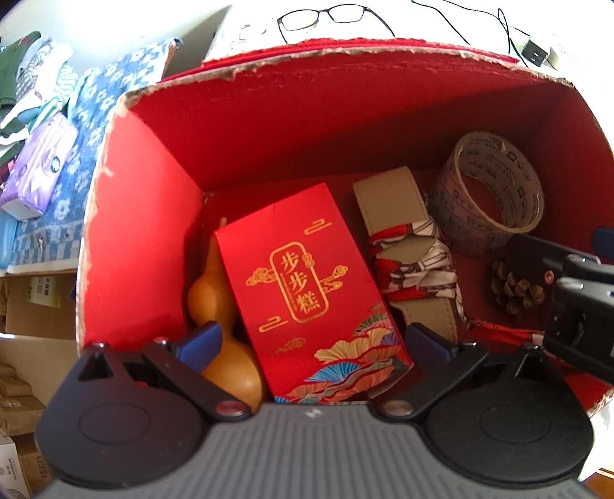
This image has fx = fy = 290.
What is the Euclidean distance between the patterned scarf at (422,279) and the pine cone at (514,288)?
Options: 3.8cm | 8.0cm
8.0cm

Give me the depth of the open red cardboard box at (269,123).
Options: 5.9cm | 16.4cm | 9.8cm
16.4cm

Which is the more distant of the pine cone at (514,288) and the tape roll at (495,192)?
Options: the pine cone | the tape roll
the tape roll

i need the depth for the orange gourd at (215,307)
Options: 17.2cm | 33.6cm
17.2cm

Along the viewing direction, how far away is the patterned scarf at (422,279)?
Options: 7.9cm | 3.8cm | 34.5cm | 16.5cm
16.5cm

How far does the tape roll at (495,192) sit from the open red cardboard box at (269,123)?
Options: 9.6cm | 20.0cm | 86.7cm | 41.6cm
20.0cm

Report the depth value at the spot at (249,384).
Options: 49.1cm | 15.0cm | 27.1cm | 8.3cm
15.0cm

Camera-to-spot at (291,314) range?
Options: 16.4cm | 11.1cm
16.4cm

